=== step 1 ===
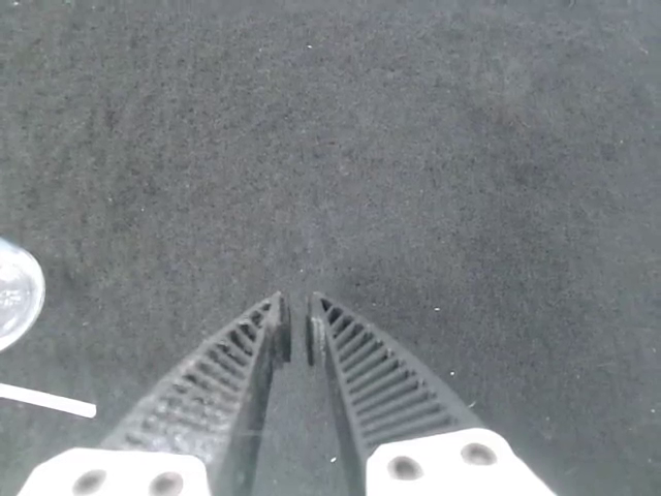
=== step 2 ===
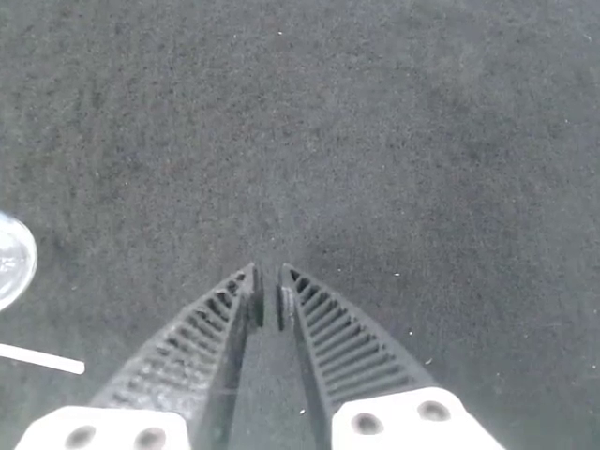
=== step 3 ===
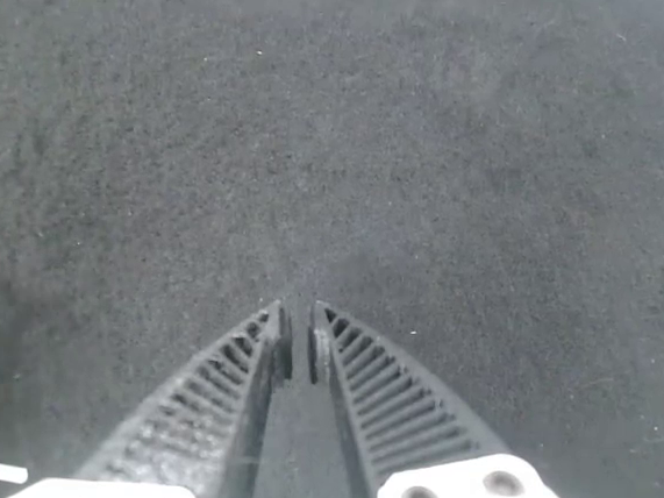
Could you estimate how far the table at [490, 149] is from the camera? 19.0 centimetres
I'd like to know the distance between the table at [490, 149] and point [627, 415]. 9.7 centimetres
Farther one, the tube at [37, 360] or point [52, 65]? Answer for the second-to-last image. Point [52, 65]
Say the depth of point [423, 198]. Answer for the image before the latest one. 17.2 centimetres
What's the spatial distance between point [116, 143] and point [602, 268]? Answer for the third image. 17.2 centimetres
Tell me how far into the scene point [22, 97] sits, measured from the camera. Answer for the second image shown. 18.0 centimetres
